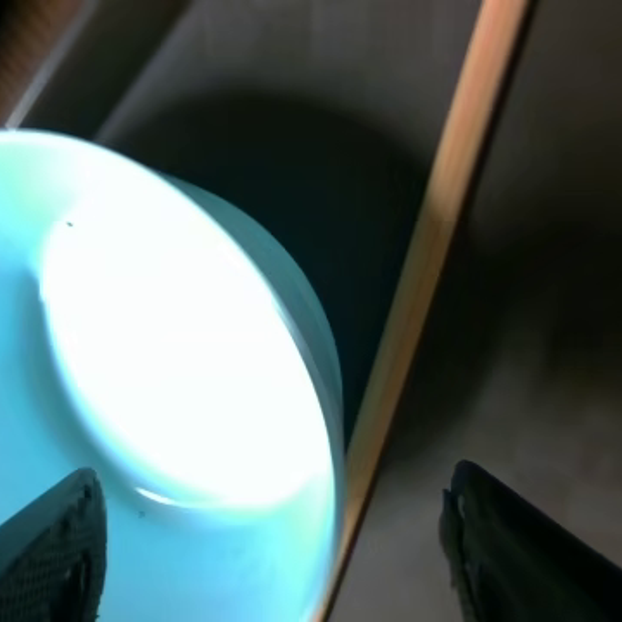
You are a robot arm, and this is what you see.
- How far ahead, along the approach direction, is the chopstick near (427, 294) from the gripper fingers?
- 4.0 cm
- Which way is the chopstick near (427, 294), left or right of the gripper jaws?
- Right
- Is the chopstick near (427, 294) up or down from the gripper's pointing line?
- Up
